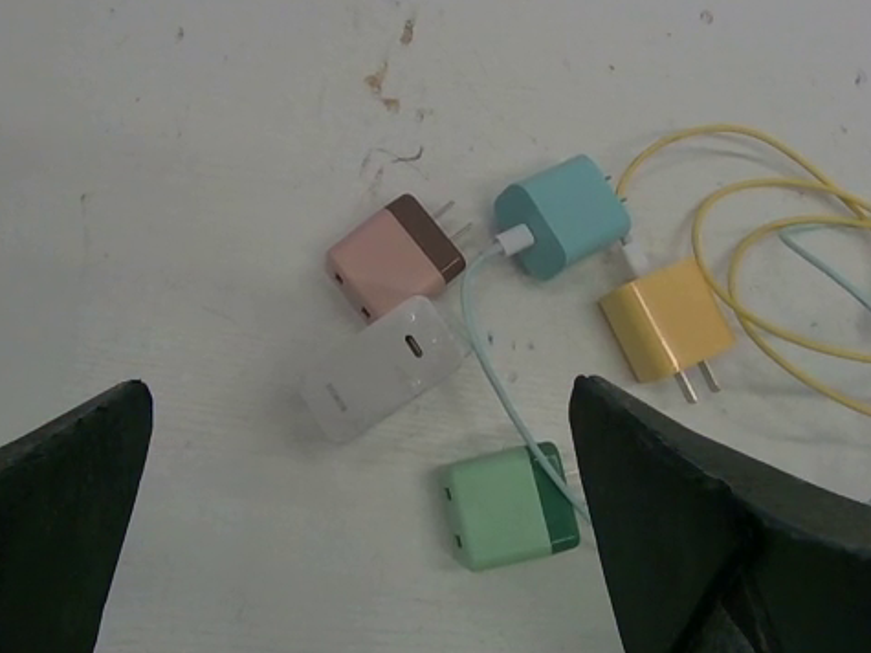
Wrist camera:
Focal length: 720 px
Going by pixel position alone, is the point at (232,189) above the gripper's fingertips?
Yes.

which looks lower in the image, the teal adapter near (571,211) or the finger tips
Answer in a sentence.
In the image, the finger tips appear lower than the teal adapter near (571,211).

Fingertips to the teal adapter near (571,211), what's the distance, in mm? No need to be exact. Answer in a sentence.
I estimate 174 mm.

